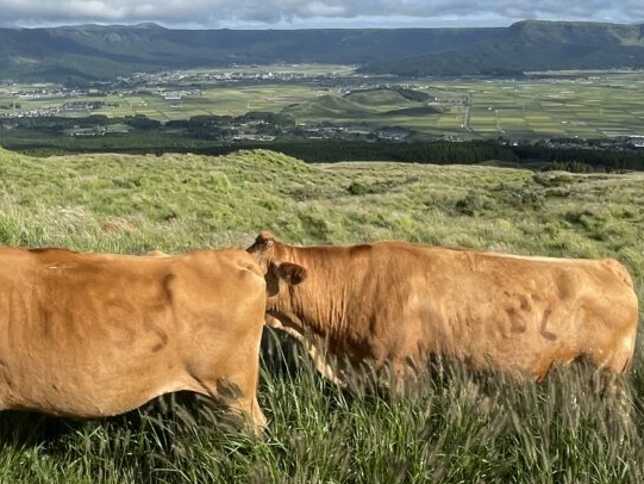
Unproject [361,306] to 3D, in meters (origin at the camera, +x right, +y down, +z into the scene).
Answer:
(0.29, 0.48, 6.02)

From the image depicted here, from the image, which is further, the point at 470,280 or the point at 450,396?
the point at 470,280

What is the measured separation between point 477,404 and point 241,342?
1.46 m

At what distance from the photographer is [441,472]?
4297 mm

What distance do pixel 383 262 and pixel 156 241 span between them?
25.6 ft

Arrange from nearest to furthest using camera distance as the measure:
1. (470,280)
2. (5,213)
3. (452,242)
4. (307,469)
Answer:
1. (307,469)
2. (470,280)
3. (5,213)
4. (452,242)

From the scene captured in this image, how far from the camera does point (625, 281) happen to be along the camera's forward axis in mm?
6542

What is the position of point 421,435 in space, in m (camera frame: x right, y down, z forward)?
(0.55, 1.08, 4.58)

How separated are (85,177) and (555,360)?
95.5 ft

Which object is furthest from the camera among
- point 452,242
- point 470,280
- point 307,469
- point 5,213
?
point 452,242

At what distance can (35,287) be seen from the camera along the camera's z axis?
457 centimetres

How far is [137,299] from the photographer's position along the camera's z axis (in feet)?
15.2

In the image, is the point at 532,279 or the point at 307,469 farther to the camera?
the point at 532,279

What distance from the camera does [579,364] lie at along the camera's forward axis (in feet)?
19.7

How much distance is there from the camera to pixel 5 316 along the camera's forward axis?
447cm

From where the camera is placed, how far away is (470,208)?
105 ft

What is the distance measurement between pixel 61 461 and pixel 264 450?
148cm

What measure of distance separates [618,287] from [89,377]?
13.6 feet

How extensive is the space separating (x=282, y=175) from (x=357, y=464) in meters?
39.8

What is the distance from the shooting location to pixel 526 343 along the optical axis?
603 centimetres

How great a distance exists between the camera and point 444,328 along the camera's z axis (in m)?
5.95

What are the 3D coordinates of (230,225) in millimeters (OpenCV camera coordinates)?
(-2873, -504, 23950)

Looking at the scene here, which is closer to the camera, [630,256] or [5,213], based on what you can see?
[5,213]
